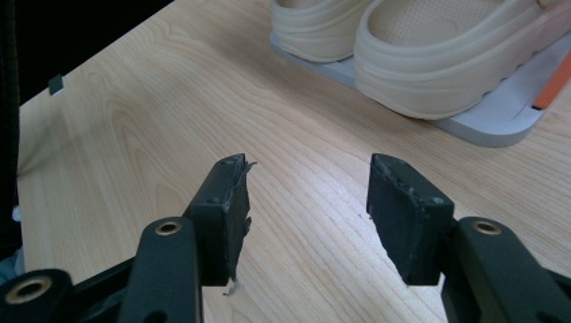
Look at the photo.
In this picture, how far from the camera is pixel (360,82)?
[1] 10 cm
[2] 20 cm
[2] 20 cm
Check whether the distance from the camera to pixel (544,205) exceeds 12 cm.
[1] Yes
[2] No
[1] Yes
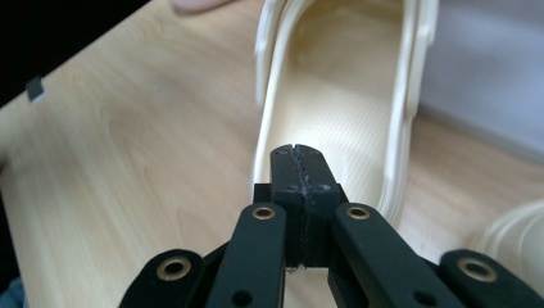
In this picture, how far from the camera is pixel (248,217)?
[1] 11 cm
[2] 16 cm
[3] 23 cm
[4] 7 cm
[4] 7 cm
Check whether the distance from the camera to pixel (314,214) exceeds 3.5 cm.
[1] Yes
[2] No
[1] Yes
